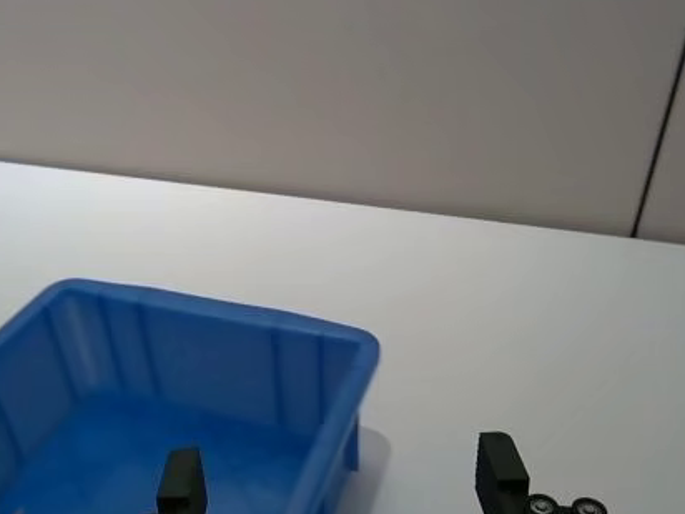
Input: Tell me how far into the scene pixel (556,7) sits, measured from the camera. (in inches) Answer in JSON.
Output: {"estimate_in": 18.2}
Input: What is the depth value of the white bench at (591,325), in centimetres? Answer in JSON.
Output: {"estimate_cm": 43.3}
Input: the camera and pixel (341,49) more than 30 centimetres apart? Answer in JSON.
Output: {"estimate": true}
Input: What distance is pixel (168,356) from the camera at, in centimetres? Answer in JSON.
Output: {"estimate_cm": 34.8}
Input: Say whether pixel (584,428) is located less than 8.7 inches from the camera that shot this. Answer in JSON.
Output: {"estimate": false}
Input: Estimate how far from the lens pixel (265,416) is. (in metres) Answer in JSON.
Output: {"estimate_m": 0.349}
